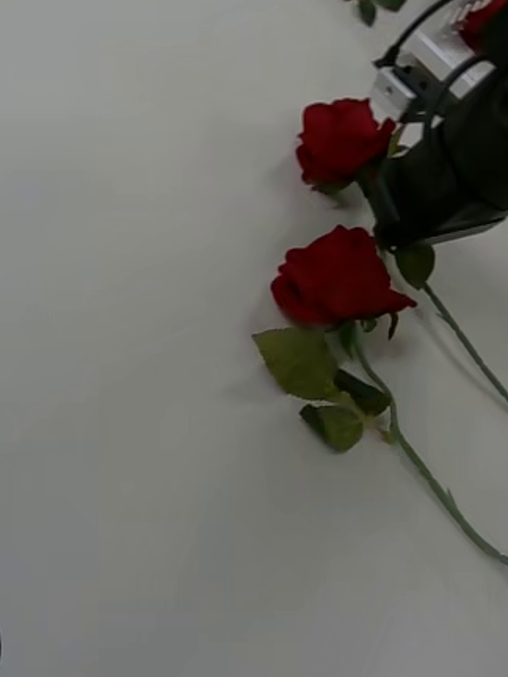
Find the depth of point (420, 195).
Answer:
0.399 m.
What's the as-the-crow-flies distance from the rose at (339, 276) to point (477, 499)?
Answer:
0.185 m.
Given point (477, 345) and point (477, 499), return the one closer to the camera.
Answer:
Point (477, 499).
which is deeper point (49, 57) or the rose at (339, 276)
Answer:
Point (49, 57).
Report the depth value at point (384, 541).
Answer:
0.398 m.
